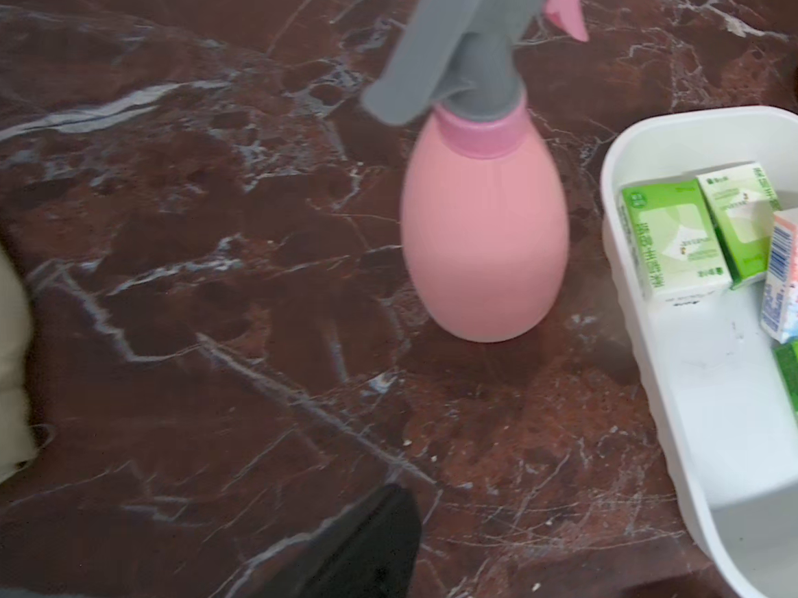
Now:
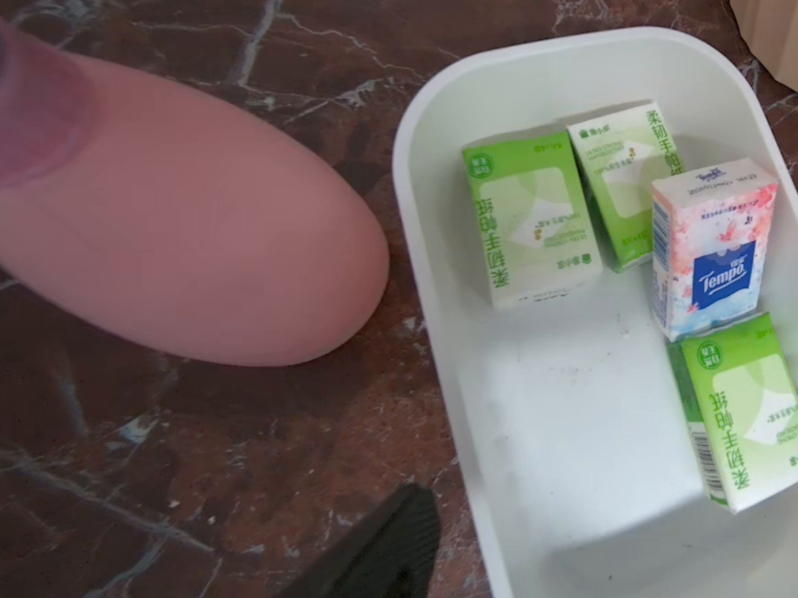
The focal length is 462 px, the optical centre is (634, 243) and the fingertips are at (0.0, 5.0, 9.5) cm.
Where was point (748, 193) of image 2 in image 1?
out of view
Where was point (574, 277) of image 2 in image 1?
[709, 285]
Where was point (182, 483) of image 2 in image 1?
[413, 427]
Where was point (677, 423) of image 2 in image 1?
[785, 414]
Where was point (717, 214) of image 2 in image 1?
out of view
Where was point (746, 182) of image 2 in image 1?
out of view
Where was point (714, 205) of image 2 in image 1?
out of view
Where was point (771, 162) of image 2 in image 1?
out of view
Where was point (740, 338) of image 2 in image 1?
out of view
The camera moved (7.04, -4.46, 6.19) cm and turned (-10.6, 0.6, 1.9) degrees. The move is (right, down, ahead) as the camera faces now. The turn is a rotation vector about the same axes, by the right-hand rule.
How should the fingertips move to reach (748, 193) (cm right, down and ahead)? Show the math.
In image 1: out of view, so can't triangulate
Depth by eye ≈ 20.0 cm
Right of the camera ≈ 4.9 cm
Down from the camera ≈ -2.0 cm
Offset = (right, down, depth) − fingertips = (4.9, -2.0, 20.0) − (0.0, 5.0, 9.5) = (4.9, -7.0, 10.5) cm
Between the fingers? no
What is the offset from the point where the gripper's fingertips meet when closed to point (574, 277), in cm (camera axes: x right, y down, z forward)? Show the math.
In image 1: (709, 285)
Lens distortion: small
With the camera's turn undone = (709, 285) rotated by (10.6, -0.6, -1.9) degrees = (704, 197)
Shift in x = 704 − 574 = 130 px
Pixels from centre = 704 − 634 = 70 px
Depth = (focal length × move right − pixels from centre × move ahead) ÷ shift = (462 × 7.04 − 70 × 6.19) ÷ 130 = (3252.48 − 433.3) ÷ 130 = 2819.18 ÷ 130 = 21.7 cm
Right of the camera = (x − centre x) × depth ÷ focal length = (574 − 634) × 21.7 ÷ 462 = -2.8 cm
Down from the camera = (y − centre y) × depth ÷ focal length = (277 − 243) × 21.7 ÷ 462 = 1.6 cm
Offset = (right, down, depth) − fingertips = (-2.8, 1.6, 21.7) − (0.0, 5.0, 9.5) = (-2.8, -3.4, 12.2) cm
Between the fingers? no
